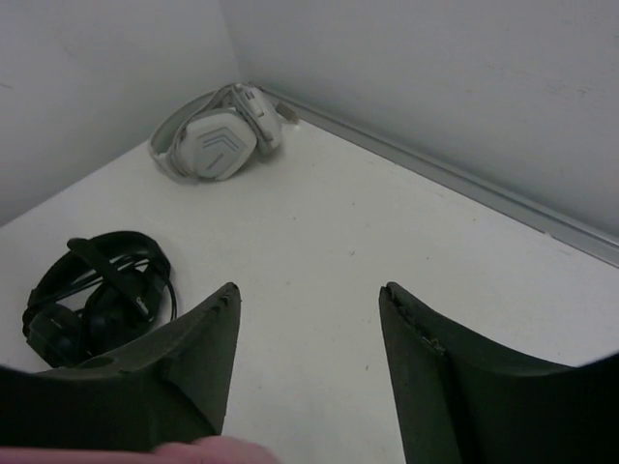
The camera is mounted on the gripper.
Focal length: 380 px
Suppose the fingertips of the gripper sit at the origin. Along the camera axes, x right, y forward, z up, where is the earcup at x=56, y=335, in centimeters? (-24.7, 21.5, -7.5)
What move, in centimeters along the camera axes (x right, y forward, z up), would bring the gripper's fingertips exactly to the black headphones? (-19.2, 22.8, -5.5)
